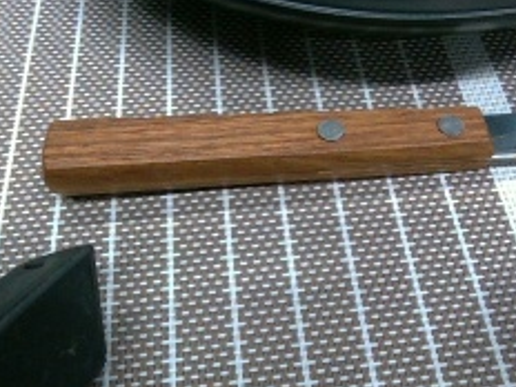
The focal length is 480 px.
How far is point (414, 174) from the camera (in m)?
0.114
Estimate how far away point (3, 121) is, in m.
0.121
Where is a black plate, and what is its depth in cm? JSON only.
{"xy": [363, 7], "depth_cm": 10.5}
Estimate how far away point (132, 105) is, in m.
0.124
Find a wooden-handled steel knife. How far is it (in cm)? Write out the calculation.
Position in the image: (110, 156)
Edge pixels: (400, 110), (402, 175)
Apparent size = √((402 - 400)² + (175 - 110)²) = 65 px
Actual size ≈ 1.4 cm
Depth = focal length × actual size / apparent size = 480 × 1.4 / 65 = 10.3 cm
